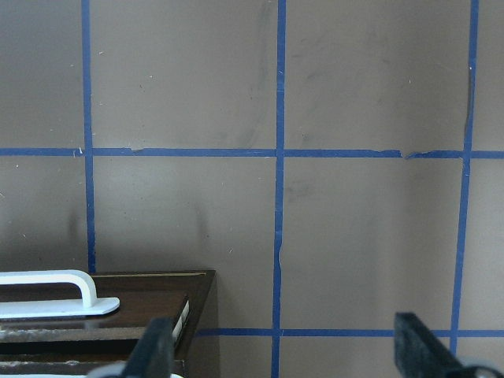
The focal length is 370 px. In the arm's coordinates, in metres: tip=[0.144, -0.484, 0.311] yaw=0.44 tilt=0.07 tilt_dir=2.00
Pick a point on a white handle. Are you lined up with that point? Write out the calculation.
White handle: at (71, 276)
Spot straight below the gripper: (265, 225)
Error right in the picture ≈ -0.191 m
Error up in the picture ≈ -0.028 m
Picture right, in the arm's axes = (cos(yaw), sin(yaw)) = (cos(0.44), sin(0.44)) = (0.905, 0.426)
Picture up, in the arm's axes = (-sin(yaw), cos(yaw)) = (-0.426, 0.905)
Move = error right × picture right + error up × picture up = -0.191 × (0.905, 0.426) + (-0.028) × (-0.426, 0.905) = (-0.161, -0.107) m
Goal = tip + move = (0.144, -0.484) + (-0.161, -0.107) = (-0.017, -0.591) m
Length of the move = √((-0.161)² + (-0.107)²) = 0.193 m
Lined up (within 0.02 m)? 0.193 ≥ 0.02, so no
